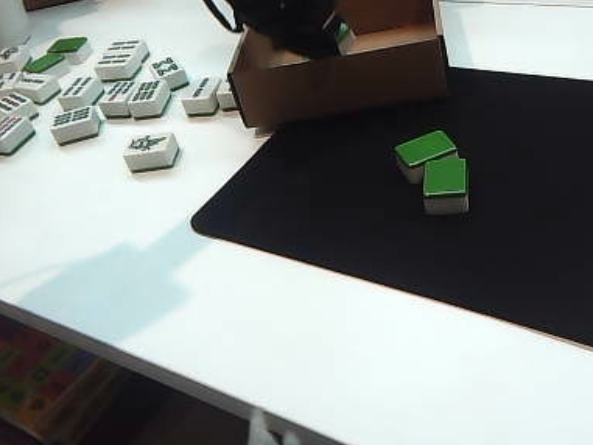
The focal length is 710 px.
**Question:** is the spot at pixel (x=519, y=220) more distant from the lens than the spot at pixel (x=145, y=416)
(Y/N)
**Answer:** N

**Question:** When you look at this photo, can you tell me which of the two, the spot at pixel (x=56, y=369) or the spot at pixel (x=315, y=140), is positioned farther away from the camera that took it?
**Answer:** The spot at pixel (x=56, y=369)

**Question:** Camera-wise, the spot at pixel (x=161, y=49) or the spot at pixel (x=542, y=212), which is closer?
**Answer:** The spot at pixel (x=542, y=212)

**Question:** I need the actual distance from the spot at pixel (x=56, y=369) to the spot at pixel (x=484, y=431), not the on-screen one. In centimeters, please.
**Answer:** 112.4 cm

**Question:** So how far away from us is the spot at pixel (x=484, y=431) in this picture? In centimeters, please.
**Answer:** 40.3 cm

